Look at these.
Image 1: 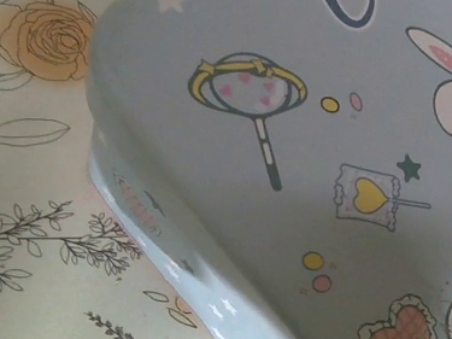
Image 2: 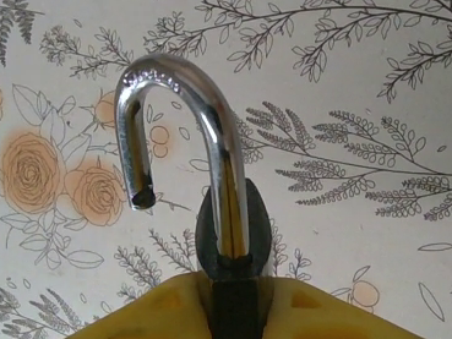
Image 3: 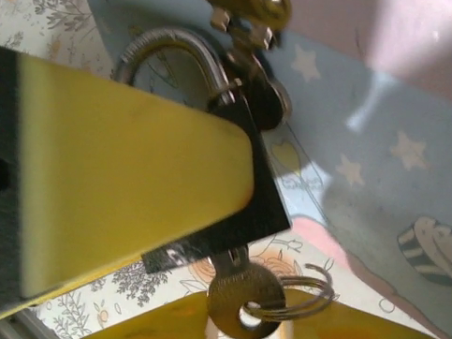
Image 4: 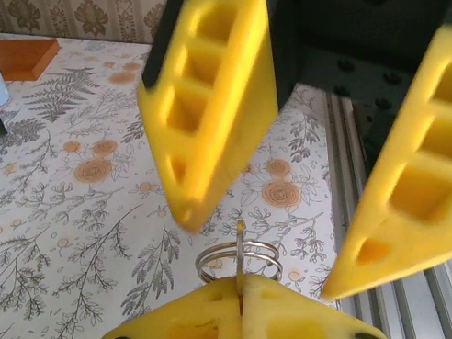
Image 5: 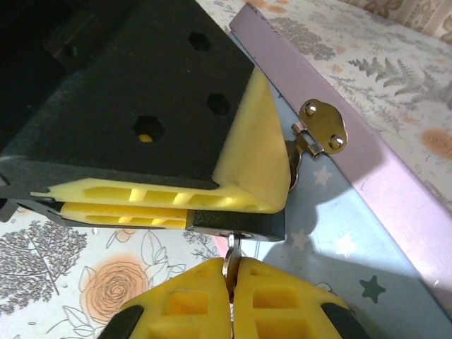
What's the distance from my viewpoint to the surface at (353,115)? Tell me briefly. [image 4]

Depth: 48.3 cm.

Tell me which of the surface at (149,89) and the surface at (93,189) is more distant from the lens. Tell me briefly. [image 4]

It would be the surface at (93,189).

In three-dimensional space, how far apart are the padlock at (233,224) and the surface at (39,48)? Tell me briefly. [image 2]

About 18.1 cm, straight-line.

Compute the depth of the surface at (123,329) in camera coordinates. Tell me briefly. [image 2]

Close to 7.4 cm.

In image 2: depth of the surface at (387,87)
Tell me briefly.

16.3 cm, roughly.

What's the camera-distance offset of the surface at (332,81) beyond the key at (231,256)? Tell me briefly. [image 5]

Estimated 26.3 cm.

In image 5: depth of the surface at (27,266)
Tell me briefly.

Its depth is about 17.7 cm.

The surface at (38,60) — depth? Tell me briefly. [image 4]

The surface at (38,60) sits about 55.9 cm away.

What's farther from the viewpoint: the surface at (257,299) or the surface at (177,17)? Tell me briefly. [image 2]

I'd go with the surface at (177,17).

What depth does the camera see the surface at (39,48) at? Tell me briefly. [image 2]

About 22.3 cm from the camera.

